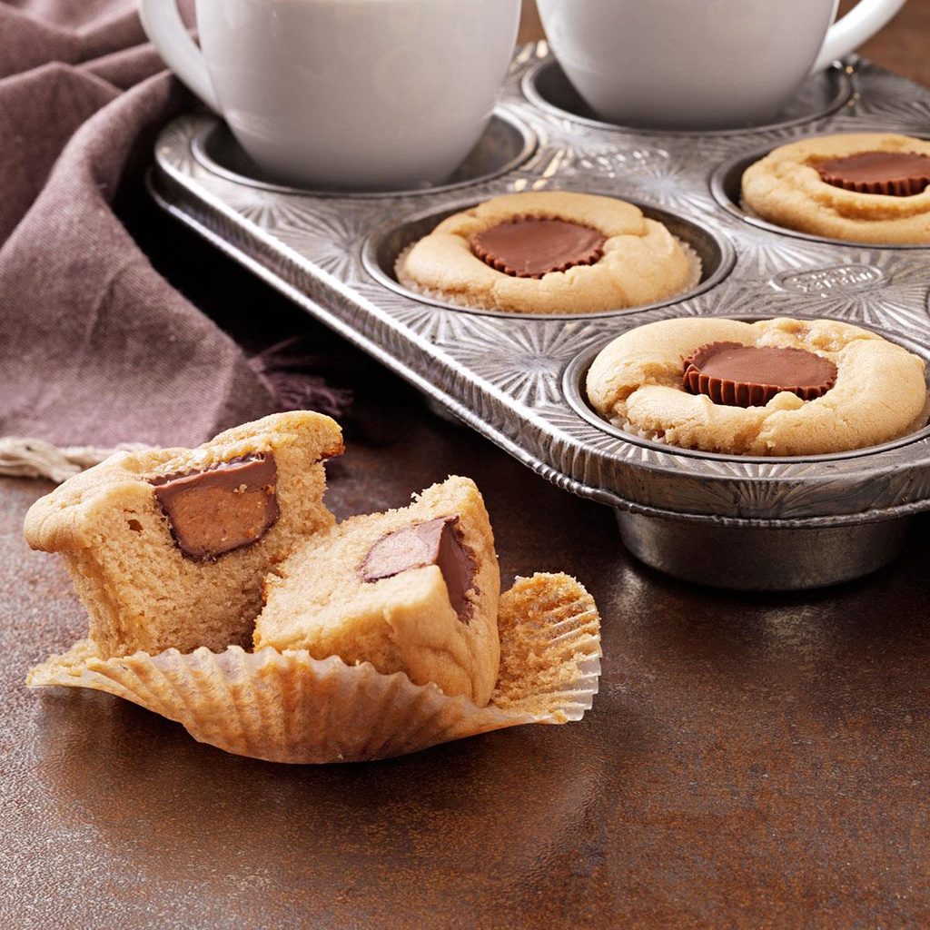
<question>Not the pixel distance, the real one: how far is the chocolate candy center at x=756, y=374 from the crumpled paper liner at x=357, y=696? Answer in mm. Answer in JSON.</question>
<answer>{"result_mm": 101}</answer>
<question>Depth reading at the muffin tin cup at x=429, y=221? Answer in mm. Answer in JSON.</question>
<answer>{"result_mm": 470}</answer>
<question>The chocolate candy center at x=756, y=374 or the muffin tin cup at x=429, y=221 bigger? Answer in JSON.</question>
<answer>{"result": "muffin tin cup"}</answer>
